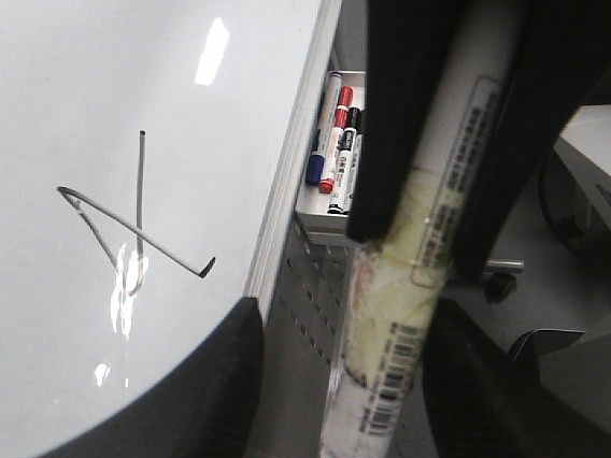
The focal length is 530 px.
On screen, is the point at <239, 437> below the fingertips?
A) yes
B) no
A

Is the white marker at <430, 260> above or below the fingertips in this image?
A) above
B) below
A

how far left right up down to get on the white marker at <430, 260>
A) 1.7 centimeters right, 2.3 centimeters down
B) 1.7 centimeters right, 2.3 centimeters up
B

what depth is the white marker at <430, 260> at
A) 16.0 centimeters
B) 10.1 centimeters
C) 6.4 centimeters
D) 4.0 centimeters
B

